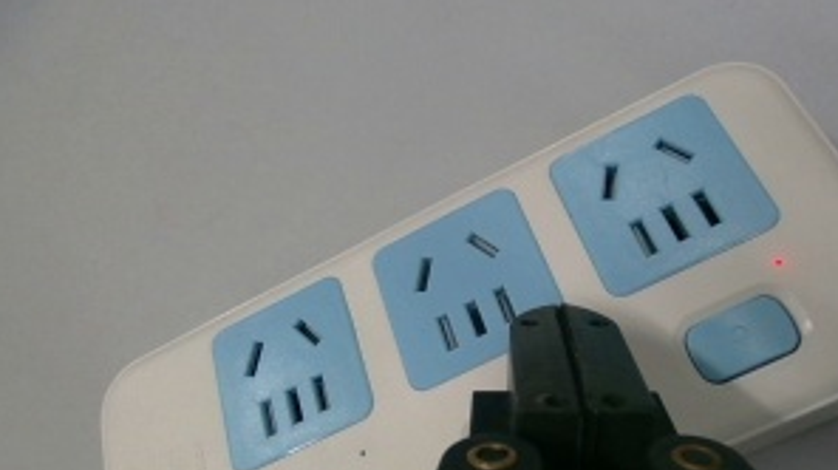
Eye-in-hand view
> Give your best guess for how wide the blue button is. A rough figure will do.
1 centimetre
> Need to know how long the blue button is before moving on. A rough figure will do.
2 centimetres
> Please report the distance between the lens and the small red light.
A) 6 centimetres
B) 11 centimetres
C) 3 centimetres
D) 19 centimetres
B)
